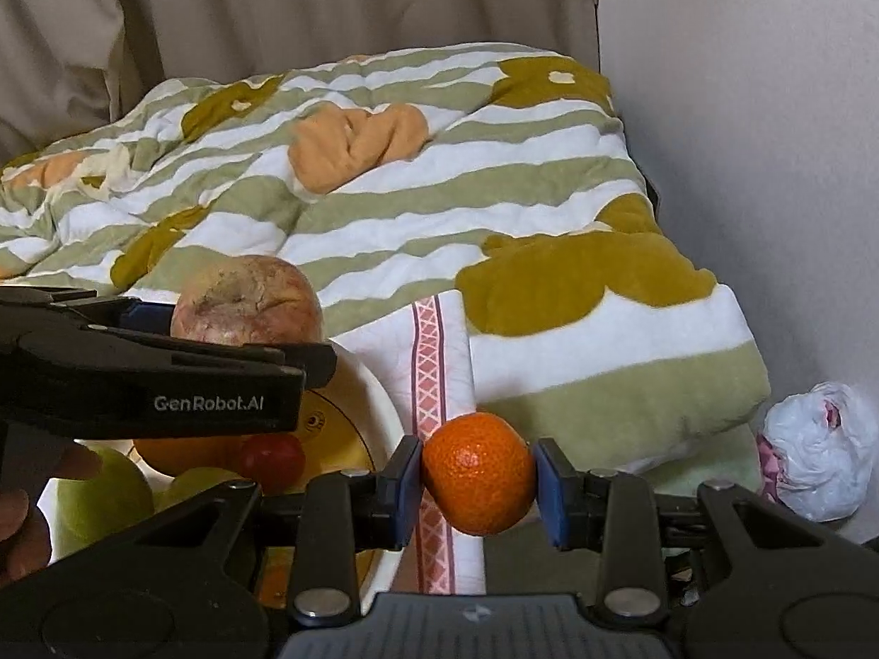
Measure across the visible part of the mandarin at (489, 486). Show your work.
Real span ≈ 3.1 cm
Opposite edges: (448, 421), (514, 525)
Span in the image = √((514 − 448)² + (525 − 421)²) = 123 px
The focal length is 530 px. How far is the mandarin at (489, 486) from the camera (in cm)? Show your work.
Distance = focal length × real span ÷ span in the image = 530 × 3.1 ÷ 123 = 13.4 cm
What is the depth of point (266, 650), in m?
0.046
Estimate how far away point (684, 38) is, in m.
0.710
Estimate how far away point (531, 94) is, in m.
0.835
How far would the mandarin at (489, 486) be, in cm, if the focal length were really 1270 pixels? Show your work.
Distance = focal length × real span ÷ span in the image = 1270 × 3.1 ÷ 123 = 32.0 cm
